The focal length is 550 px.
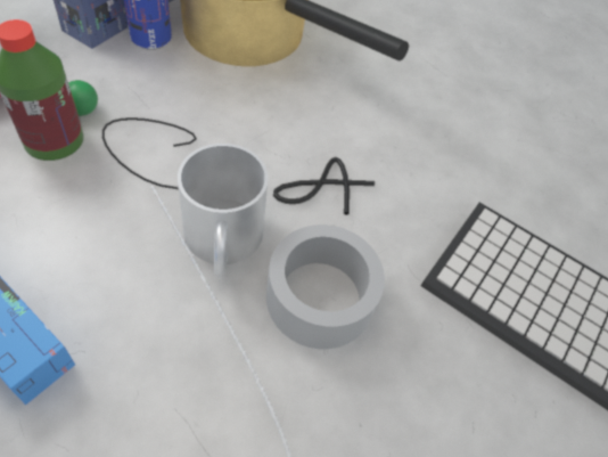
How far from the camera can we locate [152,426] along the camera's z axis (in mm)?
442

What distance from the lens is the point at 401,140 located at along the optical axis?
65.8cm

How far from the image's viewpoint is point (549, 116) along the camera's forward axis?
2.343 feet

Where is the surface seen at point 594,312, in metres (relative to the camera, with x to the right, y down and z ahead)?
(0.280, 0.081, 0.529)

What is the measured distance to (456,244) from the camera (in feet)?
1.841

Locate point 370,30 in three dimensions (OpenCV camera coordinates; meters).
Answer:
(0.072, -0.214, 0.583)

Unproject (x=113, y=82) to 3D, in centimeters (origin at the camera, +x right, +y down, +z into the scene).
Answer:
(-23.2, -17.7, 66.1)

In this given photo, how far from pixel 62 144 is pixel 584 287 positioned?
553mm

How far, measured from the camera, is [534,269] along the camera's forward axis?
554 millimetres

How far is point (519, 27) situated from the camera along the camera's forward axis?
2.711 feet

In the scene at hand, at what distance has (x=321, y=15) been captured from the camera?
0.616 metres

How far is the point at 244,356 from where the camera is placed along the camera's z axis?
481mm

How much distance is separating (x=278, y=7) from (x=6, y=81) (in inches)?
12.26

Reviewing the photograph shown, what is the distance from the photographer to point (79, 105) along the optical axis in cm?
59.7
